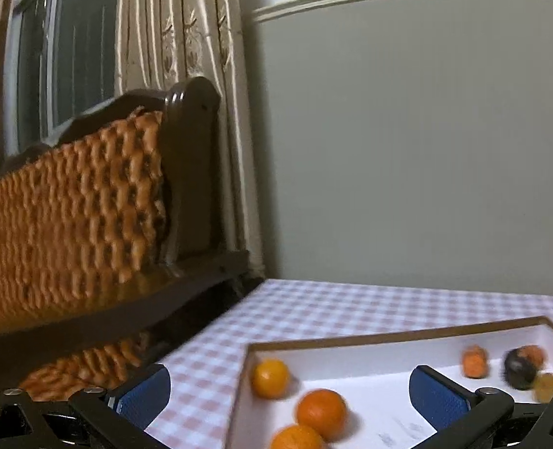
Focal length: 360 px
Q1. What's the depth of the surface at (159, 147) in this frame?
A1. 61.3 cm

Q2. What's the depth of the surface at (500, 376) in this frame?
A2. 29.3 cm

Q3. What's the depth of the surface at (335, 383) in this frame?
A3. 32.7 cm

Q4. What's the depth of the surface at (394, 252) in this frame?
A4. 63.7 cm

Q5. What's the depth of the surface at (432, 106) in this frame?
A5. 56.9 cm

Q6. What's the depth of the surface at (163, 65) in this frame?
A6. 70.6 cm

